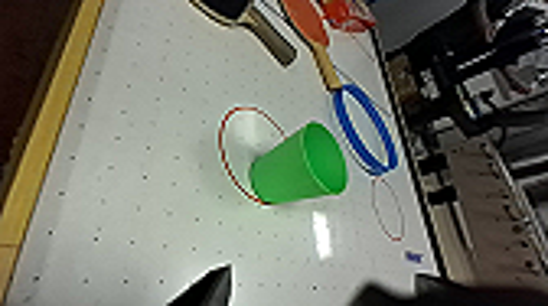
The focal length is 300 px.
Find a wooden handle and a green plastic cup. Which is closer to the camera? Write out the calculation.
Wooden handle: pixel (324, 63), depth ≈ 56.1 cm
Green plastic cup: pixel (298, 174), depth ≈ 27.6 cm
Comparison: 27.6 < 56.1
Closer to the camera: green plastic cup
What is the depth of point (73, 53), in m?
0.216
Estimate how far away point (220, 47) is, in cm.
37.2
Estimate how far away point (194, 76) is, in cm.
32.1
